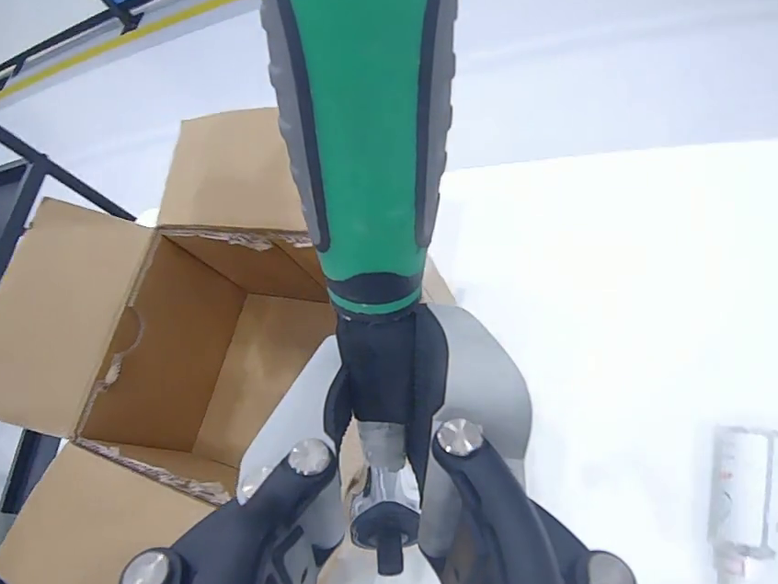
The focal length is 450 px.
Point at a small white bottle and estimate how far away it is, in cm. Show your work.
Pixel: (744, 501)
Edge pixels: (709, 520), (775, 522)
Apparent size = sqrt((775 - 709)^2 + (522 - 520)^2) = 66 px
True size: about 4.9 cm
Distance = focal length * true size / apparent size = 450 * 4.9 / 66 = 33.4 cm
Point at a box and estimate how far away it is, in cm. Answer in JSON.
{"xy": [189, 350], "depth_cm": 50.9}
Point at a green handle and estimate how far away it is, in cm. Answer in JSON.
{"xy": [360, 63], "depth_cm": 6.0}
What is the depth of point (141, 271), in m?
0.45
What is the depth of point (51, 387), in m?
0.41
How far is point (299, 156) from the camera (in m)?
0.07
